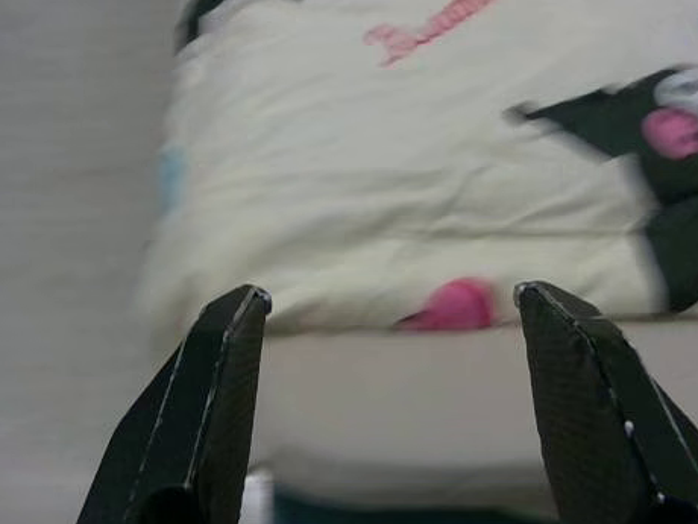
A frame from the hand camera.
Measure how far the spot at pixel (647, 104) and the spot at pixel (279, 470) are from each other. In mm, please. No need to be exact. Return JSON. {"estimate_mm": 361}
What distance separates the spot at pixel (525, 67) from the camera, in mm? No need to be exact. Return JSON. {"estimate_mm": 465}
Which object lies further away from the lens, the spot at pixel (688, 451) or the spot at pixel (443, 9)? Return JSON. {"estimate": "spot at pixel (443, 9)"}
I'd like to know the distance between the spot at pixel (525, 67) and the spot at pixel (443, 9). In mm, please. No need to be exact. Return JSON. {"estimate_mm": 88}
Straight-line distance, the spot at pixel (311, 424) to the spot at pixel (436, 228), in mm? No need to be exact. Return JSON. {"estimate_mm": 151}
